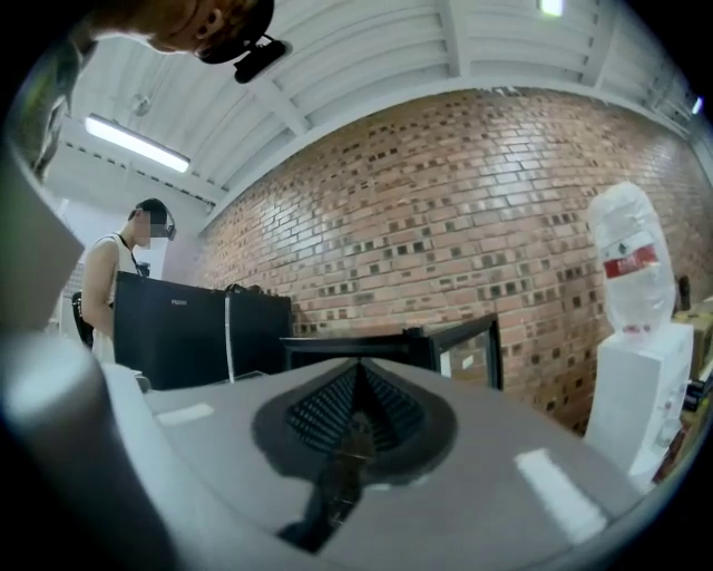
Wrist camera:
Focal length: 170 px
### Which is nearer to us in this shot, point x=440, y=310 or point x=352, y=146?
point x=440, y=310

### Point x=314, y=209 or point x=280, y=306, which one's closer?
point x=280, y=306

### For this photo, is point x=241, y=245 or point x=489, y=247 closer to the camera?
point x=489, y=247

